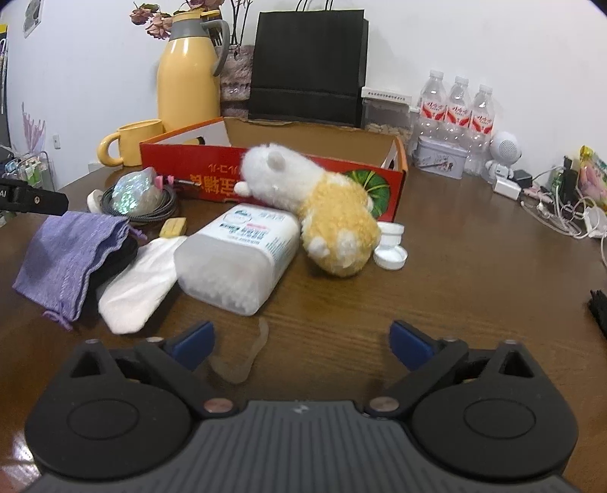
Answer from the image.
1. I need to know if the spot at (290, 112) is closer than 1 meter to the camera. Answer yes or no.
yes
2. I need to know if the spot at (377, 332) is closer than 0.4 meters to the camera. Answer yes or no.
yes
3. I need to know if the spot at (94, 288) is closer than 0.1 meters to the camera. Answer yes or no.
no
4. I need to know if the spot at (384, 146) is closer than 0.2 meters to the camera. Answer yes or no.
no
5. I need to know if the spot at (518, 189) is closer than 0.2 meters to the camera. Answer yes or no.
no
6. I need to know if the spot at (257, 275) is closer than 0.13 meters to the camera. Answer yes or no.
no
